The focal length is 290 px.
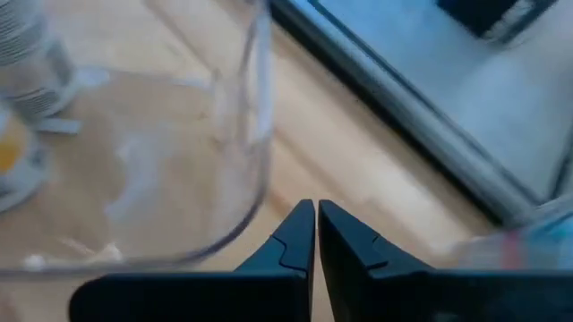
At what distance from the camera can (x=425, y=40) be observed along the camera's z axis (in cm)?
216.9

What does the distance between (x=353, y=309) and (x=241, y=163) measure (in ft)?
0.54

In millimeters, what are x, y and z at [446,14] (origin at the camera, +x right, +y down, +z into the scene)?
(1310, -1243, 2421)

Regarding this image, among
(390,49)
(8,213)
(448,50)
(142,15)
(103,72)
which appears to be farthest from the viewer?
(448,50)

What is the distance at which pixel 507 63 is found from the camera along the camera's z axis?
2.37 m

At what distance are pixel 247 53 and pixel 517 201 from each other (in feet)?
0.92

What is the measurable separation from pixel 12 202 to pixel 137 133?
0.256 ft

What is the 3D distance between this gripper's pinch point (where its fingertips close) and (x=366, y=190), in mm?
140

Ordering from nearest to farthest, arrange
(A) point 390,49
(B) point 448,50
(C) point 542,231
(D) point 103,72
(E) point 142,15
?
(C) point 542,231 → (D) point 103,72 → (E) point 142,15 → (A) point 390,49 → (B) point 448,50

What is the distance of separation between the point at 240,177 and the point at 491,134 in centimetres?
214.8

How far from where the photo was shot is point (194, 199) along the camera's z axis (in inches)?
7.70

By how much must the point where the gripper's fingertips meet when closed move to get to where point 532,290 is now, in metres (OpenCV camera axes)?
(0.018, -0.003, -0.075)

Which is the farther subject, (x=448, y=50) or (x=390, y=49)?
(x=448, y=50)

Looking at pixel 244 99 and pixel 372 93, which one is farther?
pixel 372 93

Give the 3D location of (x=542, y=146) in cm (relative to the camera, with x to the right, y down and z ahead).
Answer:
(173.6, -10.7, 198.0)

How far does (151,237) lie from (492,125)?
7.504 ft

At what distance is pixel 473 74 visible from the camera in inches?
84.47

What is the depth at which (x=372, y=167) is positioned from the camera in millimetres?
252

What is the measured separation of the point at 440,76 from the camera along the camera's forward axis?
2008mm

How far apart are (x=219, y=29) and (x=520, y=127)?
2.42 meters

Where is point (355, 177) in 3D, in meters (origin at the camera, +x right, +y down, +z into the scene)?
(0.054, 0.013, 0.242)

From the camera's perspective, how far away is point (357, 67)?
0.28m

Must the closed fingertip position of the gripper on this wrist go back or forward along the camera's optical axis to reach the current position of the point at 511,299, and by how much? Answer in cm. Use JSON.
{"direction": "back", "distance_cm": 7.4}

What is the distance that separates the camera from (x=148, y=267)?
16.9 centimetres

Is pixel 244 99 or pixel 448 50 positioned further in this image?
pixel 448 50

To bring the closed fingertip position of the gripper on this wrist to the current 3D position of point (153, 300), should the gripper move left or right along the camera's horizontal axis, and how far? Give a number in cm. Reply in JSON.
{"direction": "left", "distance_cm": 2.7}

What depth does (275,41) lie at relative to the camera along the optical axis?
0.958 ft
